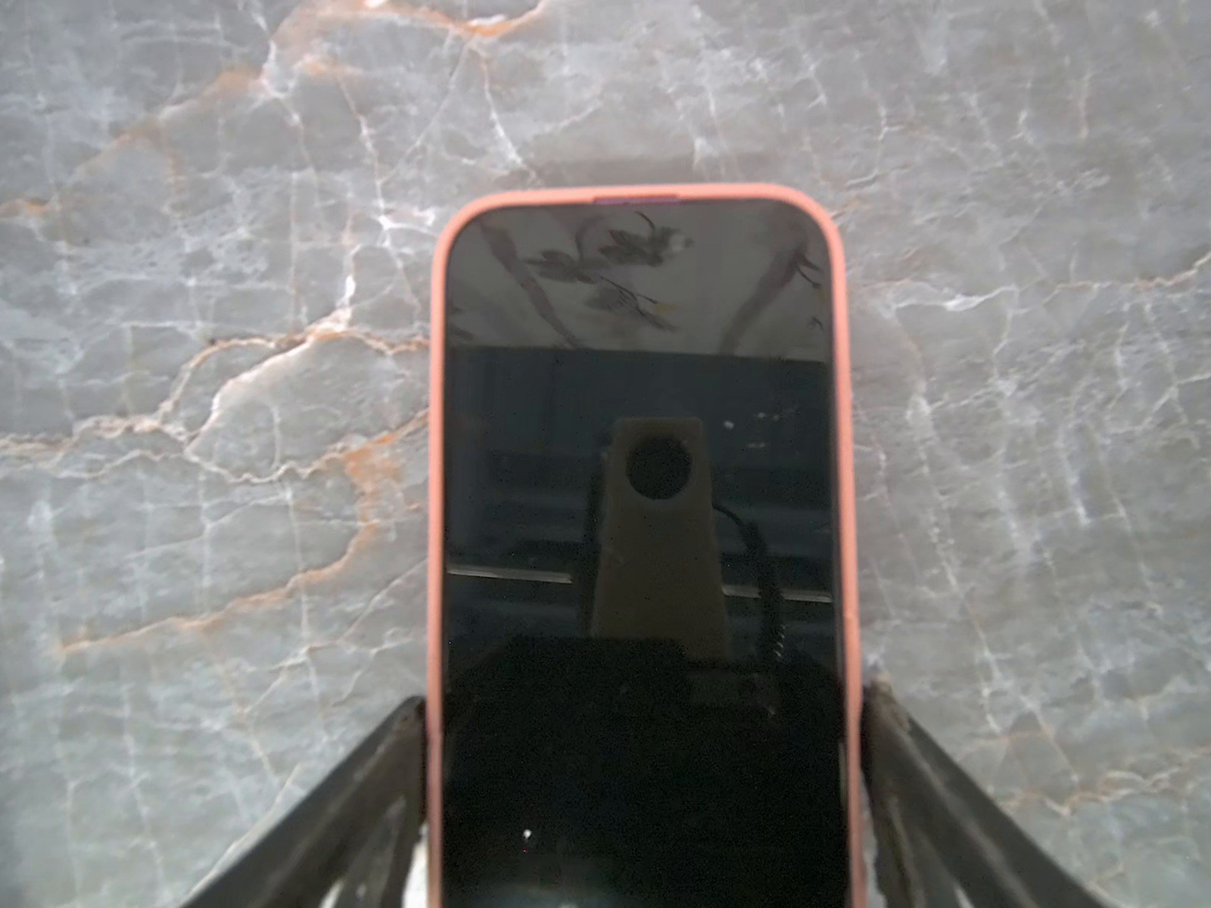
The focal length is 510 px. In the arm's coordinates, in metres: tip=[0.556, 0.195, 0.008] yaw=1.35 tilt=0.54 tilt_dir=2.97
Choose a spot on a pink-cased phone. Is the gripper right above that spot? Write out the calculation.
Pink-cased phone: pixel (854, 676)
Going straight down, the gripper lands at: (637, 729)
Offset right in the image ≈ 0.038 m
Offset up in the image ≈ 0.010 m
Image right, in the arm's axes = (cos(yaw), sin(yaw)) = (cos(1.35), sin(1.35)) = (0.219, 0.976)
Image up, in the arm's axes = (-sin(yaw), cos(yaw)) = (-0.976, 0.219)
Move = offset right * image right + offset up * image up = 0.038 * (0.219, 0.976) + 0.010 * (-0.976, 0.219) = (-0.001, 0.039) m
New position = tip + move = (0.556, 0.195) + (-0.001, 0.039) = (0.555, 0.234) m
Distance to move = sqrt((-0.001)^2 + 0.039^2) = 0.039 m
Lined up (within 0.02 m)? 0.039 >= 0.02, so no
